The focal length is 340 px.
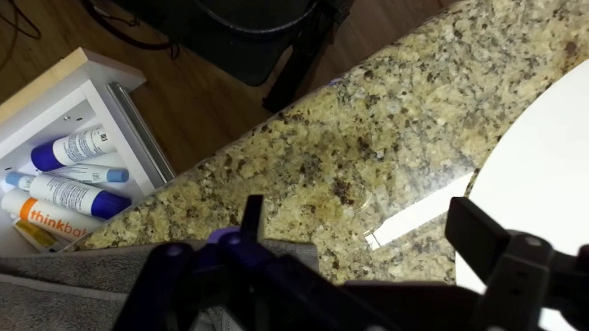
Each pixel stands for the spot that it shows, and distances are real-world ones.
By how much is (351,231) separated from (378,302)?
0.725ft

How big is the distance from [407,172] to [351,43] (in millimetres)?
917

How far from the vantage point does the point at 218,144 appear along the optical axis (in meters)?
1.153

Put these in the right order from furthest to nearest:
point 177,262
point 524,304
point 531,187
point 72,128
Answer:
point 72,128
point 531,187
point 177,262
point 524,304

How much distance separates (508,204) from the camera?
0.951ft

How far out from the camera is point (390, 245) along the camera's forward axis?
0.304m

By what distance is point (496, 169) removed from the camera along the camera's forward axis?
0.288 m

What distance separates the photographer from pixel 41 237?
0.484m

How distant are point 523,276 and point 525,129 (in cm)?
24.0

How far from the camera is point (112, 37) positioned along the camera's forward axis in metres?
1.150

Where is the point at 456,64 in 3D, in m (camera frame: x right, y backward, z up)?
(0.135, -0.283, 0.086)

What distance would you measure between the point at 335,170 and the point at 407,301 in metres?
0.215

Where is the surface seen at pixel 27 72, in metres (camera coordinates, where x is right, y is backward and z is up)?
(-0.943, -1.193, 0.335)

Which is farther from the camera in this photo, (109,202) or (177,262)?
(109,202)

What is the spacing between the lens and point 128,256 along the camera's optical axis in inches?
11.92

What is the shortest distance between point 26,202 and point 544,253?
572 mm

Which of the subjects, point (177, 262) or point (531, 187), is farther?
point (531, 187)

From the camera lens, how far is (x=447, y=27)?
11.07 inches

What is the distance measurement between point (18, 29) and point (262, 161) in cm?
136.7

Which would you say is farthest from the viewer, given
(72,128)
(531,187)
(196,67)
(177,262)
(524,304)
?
(196,67)

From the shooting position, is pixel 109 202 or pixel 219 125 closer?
pixel 109 202

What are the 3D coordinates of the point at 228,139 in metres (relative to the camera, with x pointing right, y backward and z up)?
(-0.225, -1.147, 0.094)

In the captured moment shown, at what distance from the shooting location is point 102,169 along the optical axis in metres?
0.459
